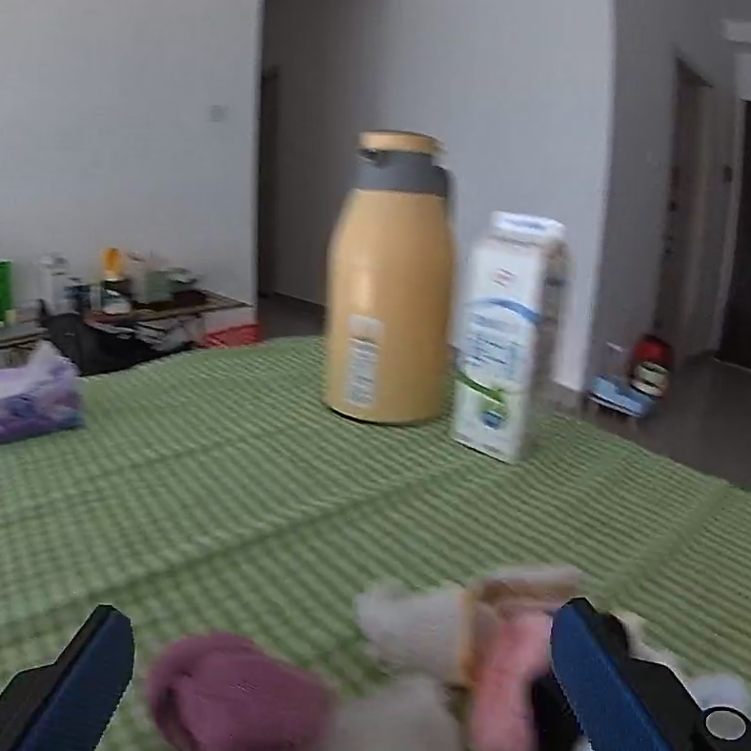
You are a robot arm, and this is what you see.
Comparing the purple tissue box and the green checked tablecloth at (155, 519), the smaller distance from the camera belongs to the green checked tablecloth.
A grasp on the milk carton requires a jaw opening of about 9.4 cm.
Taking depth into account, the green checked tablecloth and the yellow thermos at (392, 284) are 32.8 cm apart.
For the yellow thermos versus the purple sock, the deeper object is the yellow thermos.
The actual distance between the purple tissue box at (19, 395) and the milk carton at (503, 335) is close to 49.3 cm.
